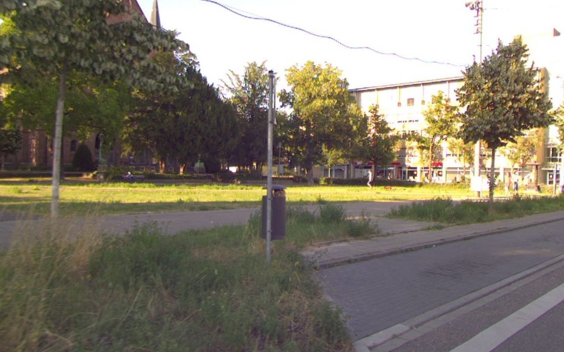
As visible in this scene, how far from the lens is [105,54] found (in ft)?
23.4

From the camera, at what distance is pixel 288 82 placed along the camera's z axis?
2493 inches

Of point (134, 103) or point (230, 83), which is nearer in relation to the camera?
point (134, 103)

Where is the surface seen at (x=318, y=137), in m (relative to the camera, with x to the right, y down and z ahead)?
(4.22, -4.29, 56.72)

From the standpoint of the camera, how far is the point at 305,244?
27.6ft

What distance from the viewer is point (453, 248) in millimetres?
9726

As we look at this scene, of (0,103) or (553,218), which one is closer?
(553,218)

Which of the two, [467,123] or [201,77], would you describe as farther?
[201,77]

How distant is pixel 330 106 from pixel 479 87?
38492mm

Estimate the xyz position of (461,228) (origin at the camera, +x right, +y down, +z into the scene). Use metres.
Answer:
(4.60, 1.30, 12.53)

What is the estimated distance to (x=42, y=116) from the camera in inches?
1394

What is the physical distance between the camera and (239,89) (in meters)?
58.7

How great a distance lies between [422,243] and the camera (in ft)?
32.1

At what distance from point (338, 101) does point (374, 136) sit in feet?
41.2

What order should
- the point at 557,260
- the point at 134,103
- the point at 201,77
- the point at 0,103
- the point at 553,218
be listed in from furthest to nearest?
the point at 201,77
the point at 134,103
the point at 0,103
the point at 553,218
the point at 557,260

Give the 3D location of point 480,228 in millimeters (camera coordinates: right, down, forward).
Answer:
(5187, 1326, 12798)

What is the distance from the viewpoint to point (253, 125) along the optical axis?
58231 mm

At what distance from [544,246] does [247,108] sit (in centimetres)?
4800

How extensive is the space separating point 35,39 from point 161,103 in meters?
46.8

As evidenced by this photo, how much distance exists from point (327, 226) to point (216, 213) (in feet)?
14.0

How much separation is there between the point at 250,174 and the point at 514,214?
39499 mm

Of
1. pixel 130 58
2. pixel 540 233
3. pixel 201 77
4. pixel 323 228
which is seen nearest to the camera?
pixel 130 58

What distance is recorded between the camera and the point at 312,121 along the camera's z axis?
194ft
